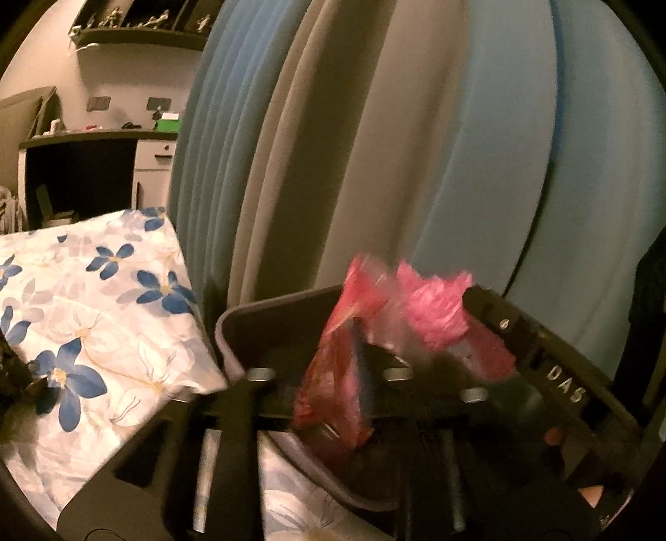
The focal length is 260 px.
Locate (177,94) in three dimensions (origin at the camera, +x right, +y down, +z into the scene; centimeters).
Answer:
(-104.1, -116.2, 119.0)

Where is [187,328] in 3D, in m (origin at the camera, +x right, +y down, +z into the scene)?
(-0.157, 0.070, 0.240)

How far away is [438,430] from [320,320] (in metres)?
0.294

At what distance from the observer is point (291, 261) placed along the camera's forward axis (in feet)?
1.309

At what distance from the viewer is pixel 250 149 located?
16.15 inches

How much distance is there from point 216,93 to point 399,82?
0.598 metres

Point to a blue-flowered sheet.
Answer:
(83,308)

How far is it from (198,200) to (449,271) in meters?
0.676

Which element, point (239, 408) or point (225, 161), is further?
point (225, 161)

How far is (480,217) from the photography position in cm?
24.8

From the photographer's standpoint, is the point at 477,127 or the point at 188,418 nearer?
the point at 188,418

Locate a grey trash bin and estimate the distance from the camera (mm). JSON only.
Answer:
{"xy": [267, 325], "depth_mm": 271}

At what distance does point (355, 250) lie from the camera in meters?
0.359

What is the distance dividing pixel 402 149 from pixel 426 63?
0.131 metres

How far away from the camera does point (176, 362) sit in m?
0.196

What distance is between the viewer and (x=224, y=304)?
21.74 inches

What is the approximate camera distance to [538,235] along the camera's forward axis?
21.1 centimetres

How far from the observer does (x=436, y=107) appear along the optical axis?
257 mm

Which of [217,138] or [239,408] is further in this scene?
[217,138]
